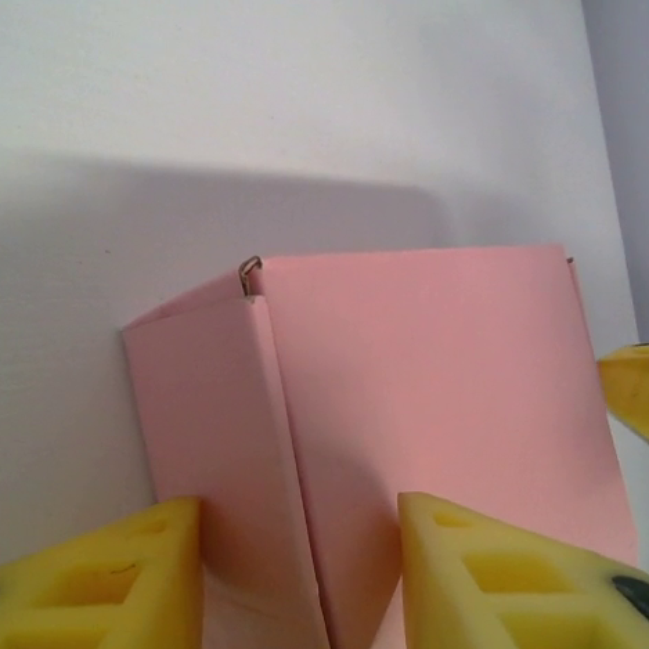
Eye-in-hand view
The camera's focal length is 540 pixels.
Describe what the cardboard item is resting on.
The pink box is resting on a plain white surface.
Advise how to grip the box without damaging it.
Grip opposite sides gently to avoid crushing it.
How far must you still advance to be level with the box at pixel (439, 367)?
32 mm
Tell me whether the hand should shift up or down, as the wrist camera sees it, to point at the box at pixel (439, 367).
Up
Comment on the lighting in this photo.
The lighting is soft and somewhat dim, with a grey shadow cast across the pale surface.
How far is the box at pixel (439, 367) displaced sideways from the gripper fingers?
Right: 31 mm
